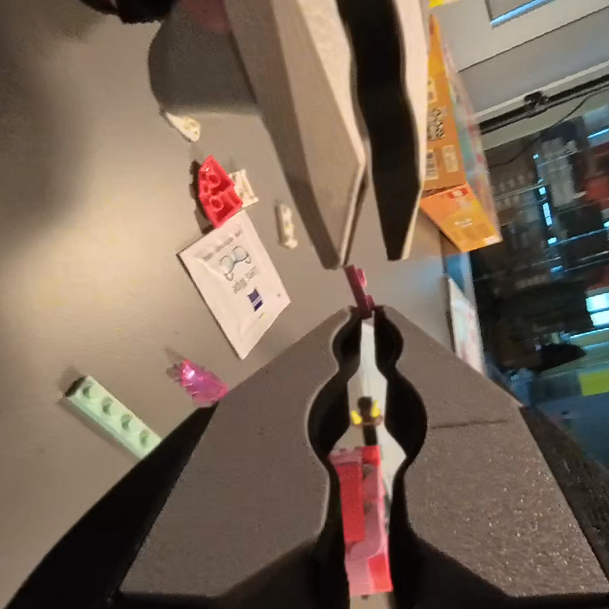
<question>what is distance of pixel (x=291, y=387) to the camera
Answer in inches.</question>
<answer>4.0 in.</answer>
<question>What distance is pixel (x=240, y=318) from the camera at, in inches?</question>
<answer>9.0 in.</answer>
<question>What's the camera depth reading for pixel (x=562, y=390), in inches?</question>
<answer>182.3 in.</answer>
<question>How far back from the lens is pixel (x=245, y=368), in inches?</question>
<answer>8.8 in.</answer>
